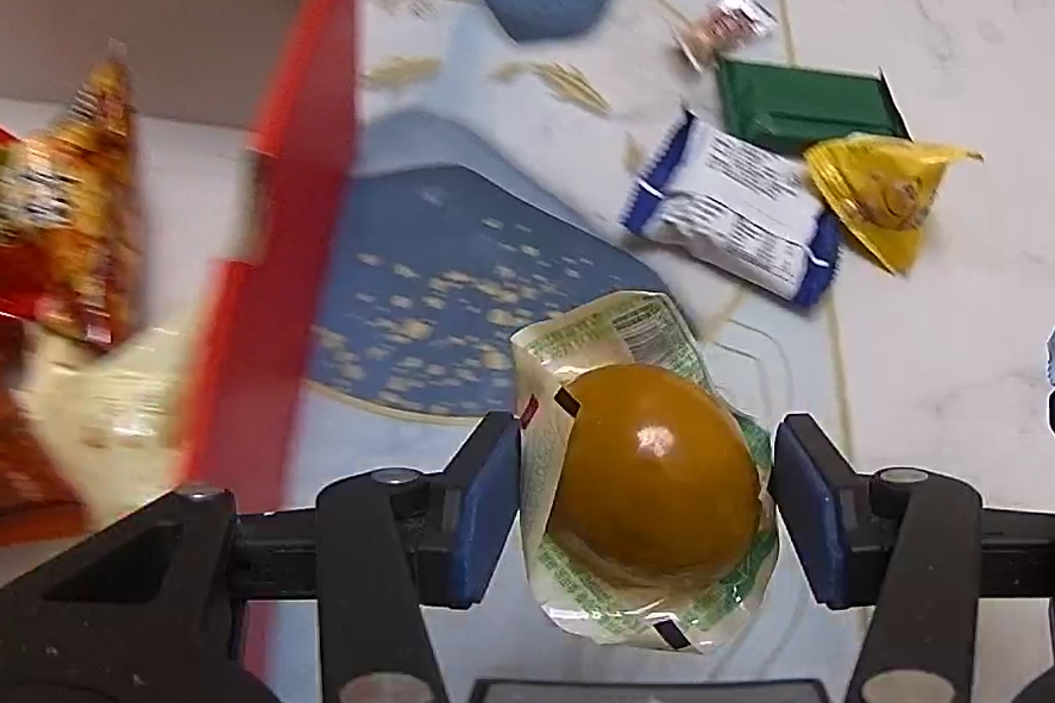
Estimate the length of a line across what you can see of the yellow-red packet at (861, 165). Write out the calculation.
Real size ≈ 5.1 cm
Edge pixels: (822, 141), (931, 210)
Size in pixels = sqrt((931 - 822)^2 + (210 - 141)^2) = 129 px
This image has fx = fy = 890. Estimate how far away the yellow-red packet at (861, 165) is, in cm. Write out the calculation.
Distance from the camera = focal length * real size / size in pixels = 890 * 5.1 / 129 = 35.2 cm
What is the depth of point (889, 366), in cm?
33.1
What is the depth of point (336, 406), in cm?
27.1
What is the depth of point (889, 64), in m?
0.434
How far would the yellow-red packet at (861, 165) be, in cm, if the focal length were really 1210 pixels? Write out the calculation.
Distance from the camera = focal length * real size / size in pixels = 1210 * 5.1 / 129 = 47.8 cm
